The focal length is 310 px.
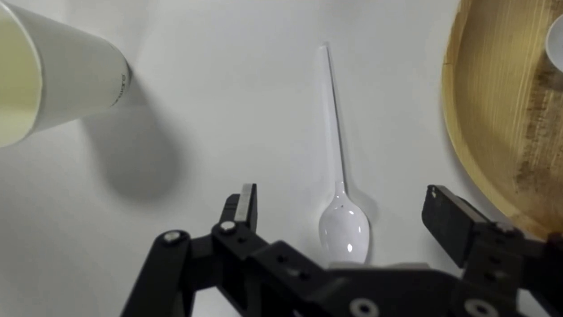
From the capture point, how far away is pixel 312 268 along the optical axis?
85 mm

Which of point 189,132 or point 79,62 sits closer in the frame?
point 79,62

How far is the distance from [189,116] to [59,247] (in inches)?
6.86

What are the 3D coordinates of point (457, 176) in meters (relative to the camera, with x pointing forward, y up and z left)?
(0.222, -0.013, -0.126)

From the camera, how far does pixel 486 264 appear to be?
0.090 m

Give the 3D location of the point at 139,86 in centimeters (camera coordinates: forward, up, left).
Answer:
(22.8, 5.4, 10.6)

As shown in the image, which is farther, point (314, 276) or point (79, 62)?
point (79, 62)

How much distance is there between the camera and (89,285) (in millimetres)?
279

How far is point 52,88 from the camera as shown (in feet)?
0.486

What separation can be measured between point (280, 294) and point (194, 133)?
0.571 feet

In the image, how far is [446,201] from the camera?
138mm

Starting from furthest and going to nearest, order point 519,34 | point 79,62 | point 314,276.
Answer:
point 519,34 → point 79,62 → point 314,276

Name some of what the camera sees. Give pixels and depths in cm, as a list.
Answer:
- spoon (345, 229): 23.4 cm

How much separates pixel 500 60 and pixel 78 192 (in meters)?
0.328

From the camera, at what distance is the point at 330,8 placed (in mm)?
203

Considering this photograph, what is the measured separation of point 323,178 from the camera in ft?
0.760

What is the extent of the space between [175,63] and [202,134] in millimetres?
54

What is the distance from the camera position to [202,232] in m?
0.253
